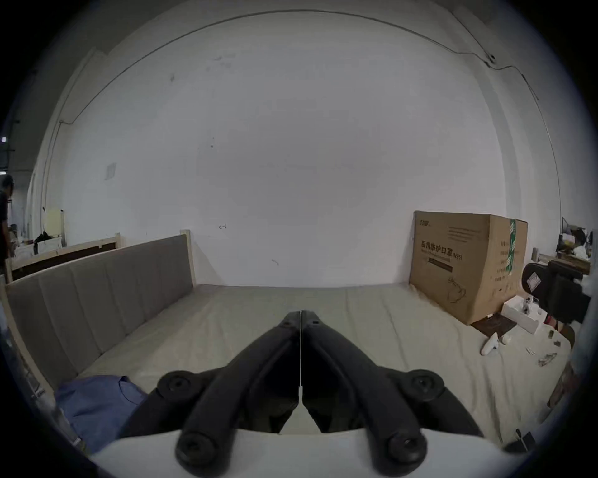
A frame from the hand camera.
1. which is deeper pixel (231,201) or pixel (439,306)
pixel (231,201)
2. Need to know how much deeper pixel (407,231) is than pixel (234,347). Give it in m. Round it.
roughly 0.51 m
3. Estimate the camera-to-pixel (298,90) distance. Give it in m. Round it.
roughly 0.91 m
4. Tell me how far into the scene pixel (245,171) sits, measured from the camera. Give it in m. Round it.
roughly 1.01 m
